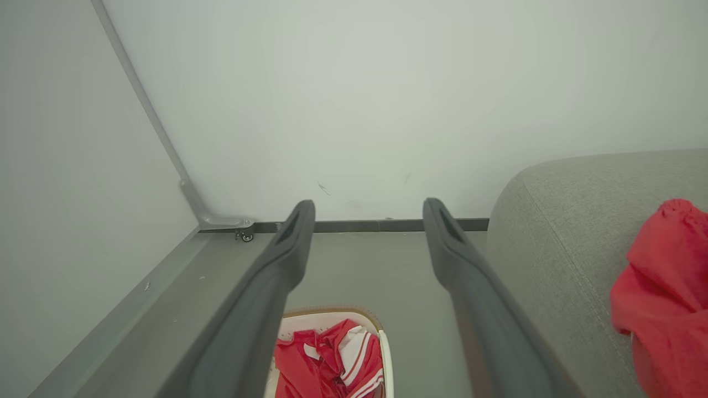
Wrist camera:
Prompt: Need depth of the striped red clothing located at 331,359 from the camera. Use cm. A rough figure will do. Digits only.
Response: 48

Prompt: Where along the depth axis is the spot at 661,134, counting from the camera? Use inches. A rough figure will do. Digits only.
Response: 23

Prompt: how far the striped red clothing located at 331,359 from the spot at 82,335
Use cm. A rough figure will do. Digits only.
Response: 62

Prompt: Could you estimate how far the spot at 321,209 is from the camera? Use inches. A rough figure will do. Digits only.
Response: 36

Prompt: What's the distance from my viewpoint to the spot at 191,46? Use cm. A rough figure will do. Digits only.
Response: 70

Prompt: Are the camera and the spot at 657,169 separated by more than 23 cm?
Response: Yes

